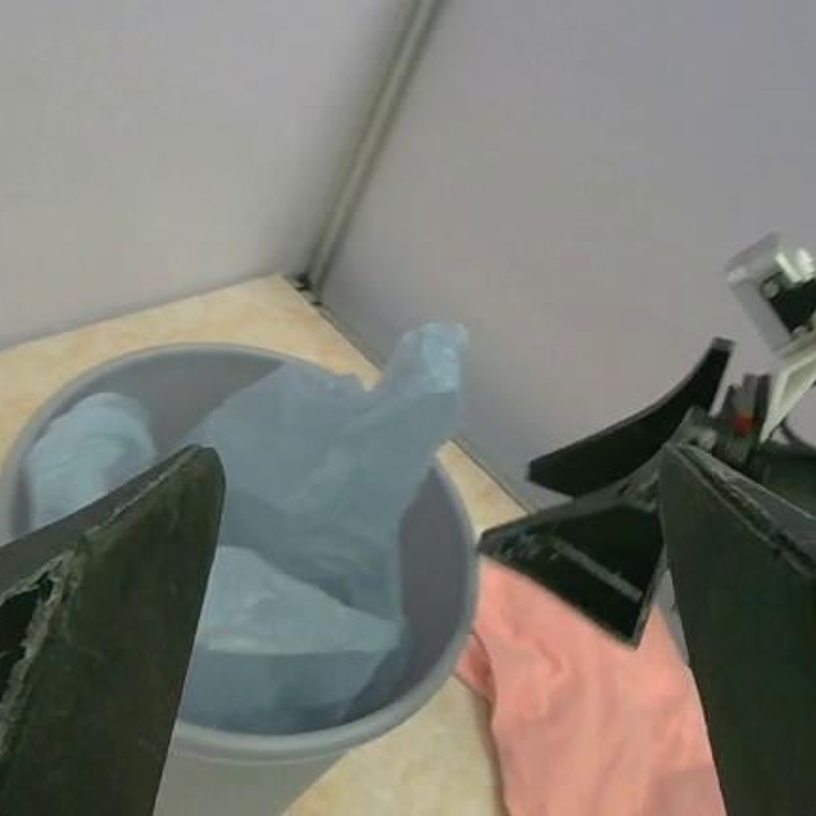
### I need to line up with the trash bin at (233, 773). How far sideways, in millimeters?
Left by 91 mm

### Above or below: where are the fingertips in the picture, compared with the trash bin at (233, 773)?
Above

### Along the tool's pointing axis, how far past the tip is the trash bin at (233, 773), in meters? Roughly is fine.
0.01 m

